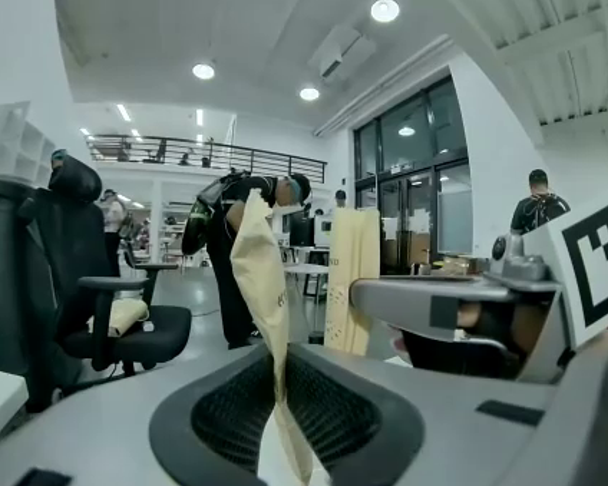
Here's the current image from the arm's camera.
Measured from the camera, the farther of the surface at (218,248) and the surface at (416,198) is the surface at (416,198).
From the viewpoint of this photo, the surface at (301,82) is 4.94 m away.
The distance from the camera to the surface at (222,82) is 4.50 m.
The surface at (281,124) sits 5.90 m from the camera.
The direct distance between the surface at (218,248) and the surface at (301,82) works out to 5.56 m.
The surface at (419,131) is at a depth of 4.30 m.
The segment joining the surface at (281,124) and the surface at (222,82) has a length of 2.04 m.
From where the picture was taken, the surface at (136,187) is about 4.16 m away.
